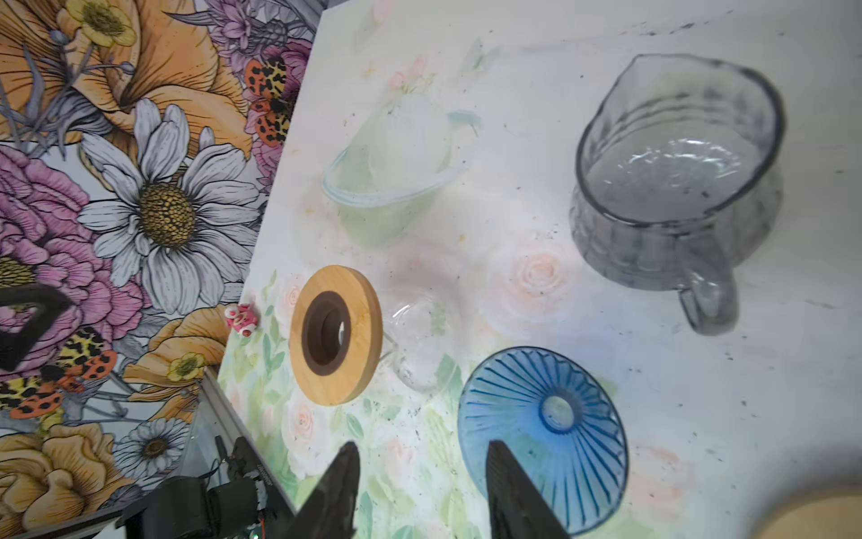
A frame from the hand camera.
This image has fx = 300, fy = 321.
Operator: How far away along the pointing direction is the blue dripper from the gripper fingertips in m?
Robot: 0.104
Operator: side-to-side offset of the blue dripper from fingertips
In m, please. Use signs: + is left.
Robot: -0.097
